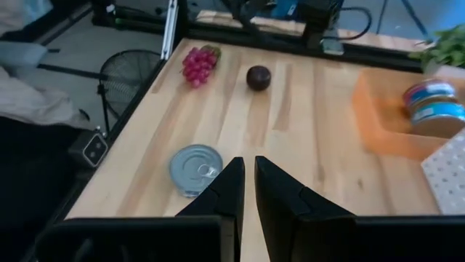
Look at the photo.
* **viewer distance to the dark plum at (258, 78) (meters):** 0.511
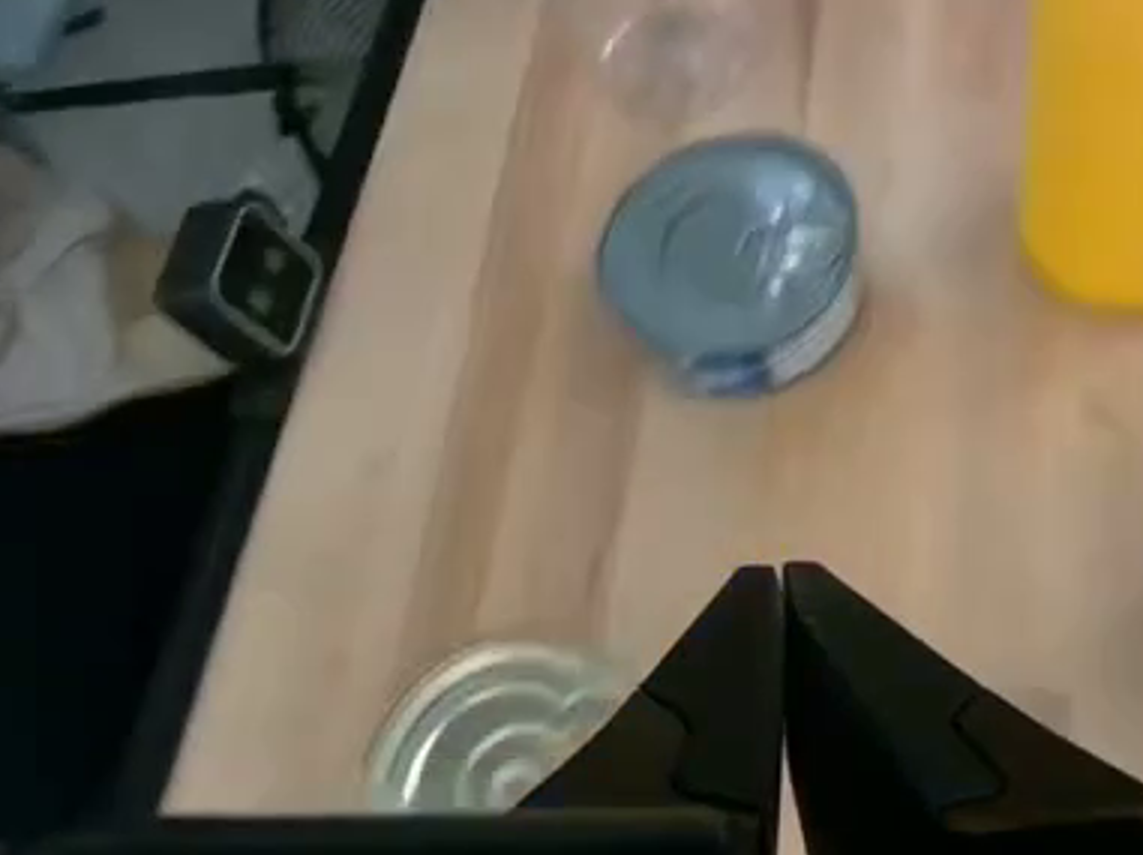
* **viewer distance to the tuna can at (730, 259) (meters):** 0.313
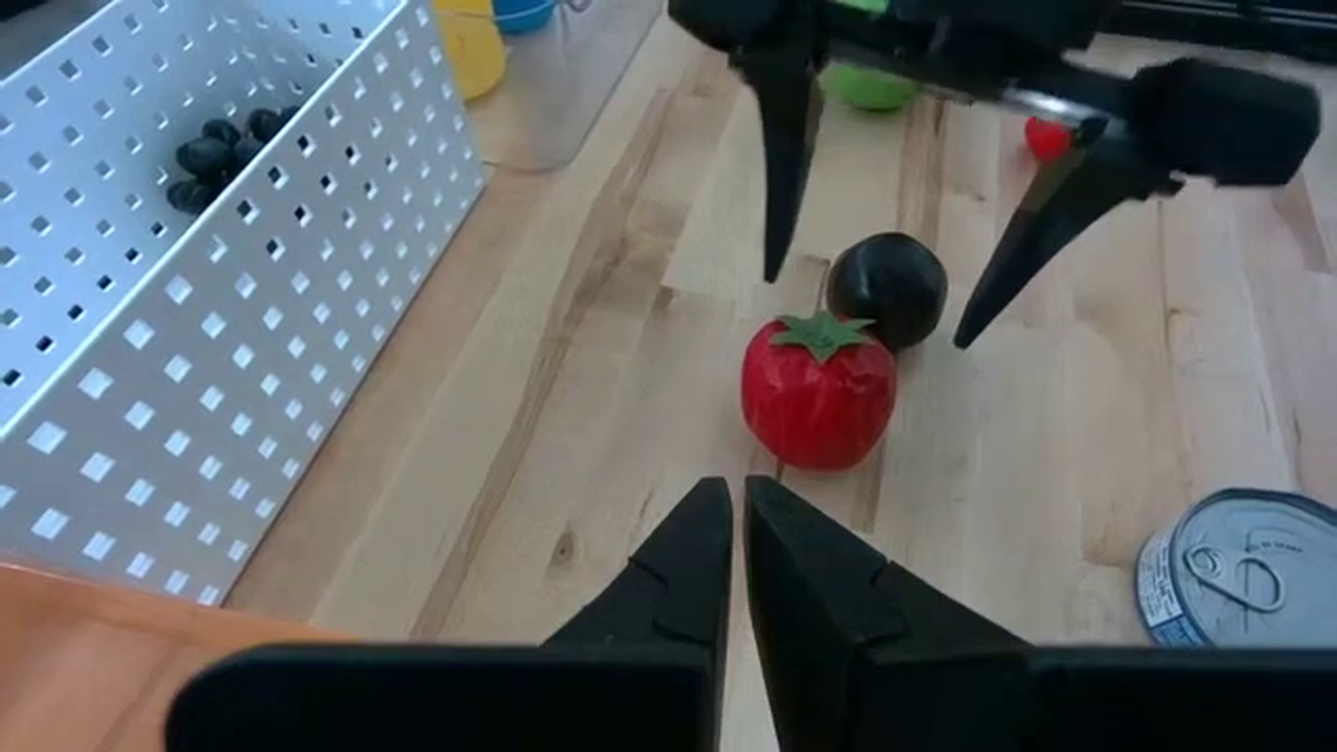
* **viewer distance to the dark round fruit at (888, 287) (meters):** 0.312
